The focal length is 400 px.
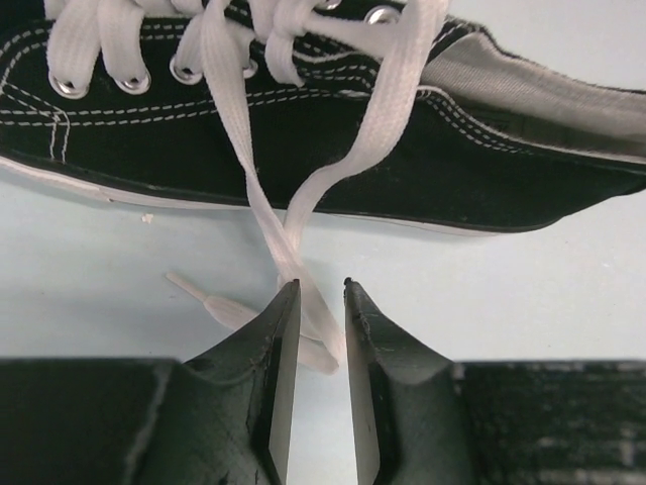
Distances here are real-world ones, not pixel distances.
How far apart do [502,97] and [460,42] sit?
2.7cm

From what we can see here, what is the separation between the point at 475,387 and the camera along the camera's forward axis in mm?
36

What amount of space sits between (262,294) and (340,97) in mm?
89

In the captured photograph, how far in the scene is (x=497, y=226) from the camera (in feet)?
0.481

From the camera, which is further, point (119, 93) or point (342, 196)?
point (342, 196)

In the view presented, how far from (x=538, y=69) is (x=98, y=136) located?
13.0 centimetres

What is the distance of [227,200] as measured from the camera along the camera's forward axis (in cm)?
13.5

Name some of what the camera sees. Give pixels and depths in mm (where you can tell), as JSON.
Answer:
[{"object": "shoe", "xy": [453, 152], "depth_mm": 124}, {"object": "laces", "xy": [393, 112]}]

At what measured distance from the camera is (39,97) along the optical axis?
0.361 ft

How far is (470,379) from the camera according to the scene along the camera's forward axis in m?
0.037

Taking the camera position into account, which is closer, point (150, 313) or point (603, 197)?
point (603, 197)

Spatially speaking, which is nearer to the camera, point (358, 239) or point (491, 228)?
point (491, 228)

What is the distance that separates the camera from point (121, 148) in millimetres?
122

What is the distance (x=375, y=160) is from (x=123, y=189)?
0.283 ft

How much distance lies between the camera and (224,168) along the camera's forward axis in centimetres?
12.9

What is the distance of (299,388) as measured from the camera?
0.178m

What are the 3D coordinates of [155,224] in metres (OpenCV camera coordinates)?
(-0.069, -0.008, 0.158)

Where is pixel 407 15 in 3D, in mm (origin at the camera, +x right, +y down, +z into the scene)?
(17, -49, 83)
